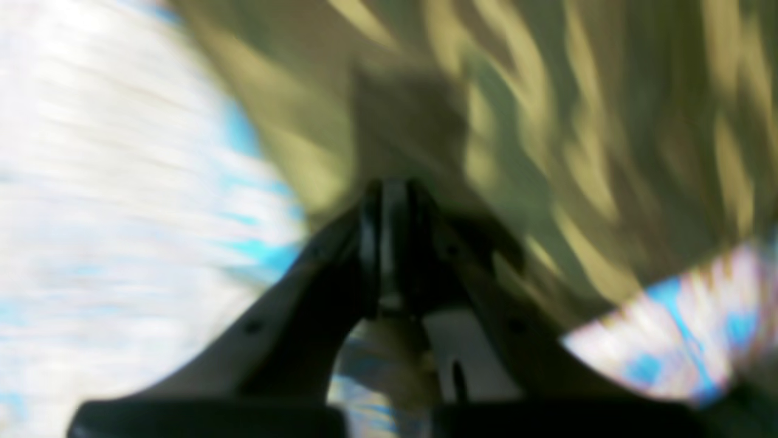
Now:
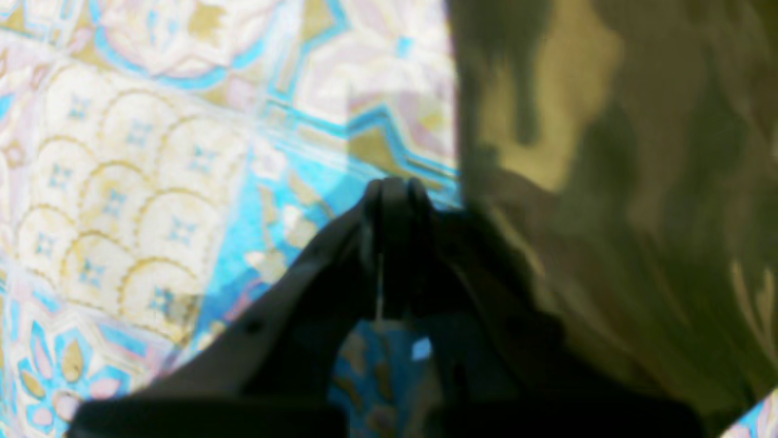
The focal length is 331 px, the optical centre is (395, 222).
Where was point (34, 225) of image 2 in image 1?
[137, 138]
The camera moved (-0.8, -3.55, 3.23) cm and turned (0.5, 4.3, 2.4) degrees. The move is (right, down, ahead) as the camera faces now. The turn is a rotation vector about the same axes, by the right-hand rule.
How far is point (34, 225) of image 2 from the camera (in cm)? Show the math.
In image 1: (137, 138)
Lens distortion: small
Corrected for the turn = (137, 138) rotated by (-0.5, -4.3, -2.4) degrees = (92, 148)
Disparity in y = 148 − 225 = -77 px
Pixels from centre = 148 − 222 = -74 px
Depth = (focal length × move down − pixels from centre × move ahead) / disparity = (331 × (-3.55) − (-74) × 3.23) / (-77) = (-1175.05 − (-239.02)) / (-77) = -936.03 / (-77) = 12.2 cm
